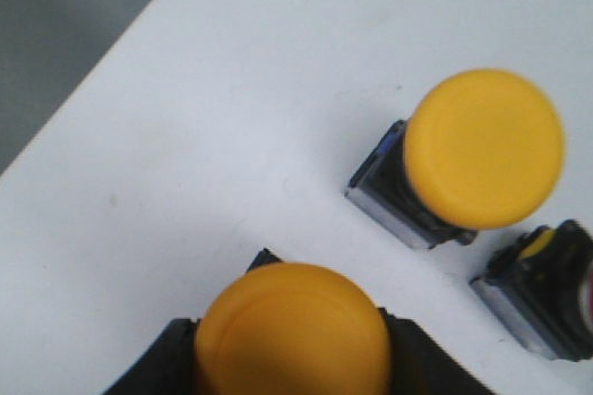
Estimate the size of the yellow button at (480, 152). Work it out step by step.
Real size ≈ 3.8 cm
Edge pixels: (427, 206), (541, 92)
Size in pixels = sqrt((541 - 427)^2 + (206 - 92)^2) = 161 px
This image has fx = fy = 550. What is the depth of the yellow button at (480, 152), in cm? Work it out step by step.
Distance from the camera = focal length * real size / size in pixels = 550 * 3.8 / 161 = 13.0 cm
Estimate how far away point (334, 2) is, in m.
0.209
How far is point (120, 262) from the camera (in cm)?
19.7
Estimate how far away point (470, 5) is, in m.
0.213
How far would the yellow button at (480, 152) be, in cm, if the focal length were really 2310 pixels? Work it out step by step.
Distance from the camera = focal length * real size / size in pixels = 2310 * 3.8 / 161 = 54.5 cm
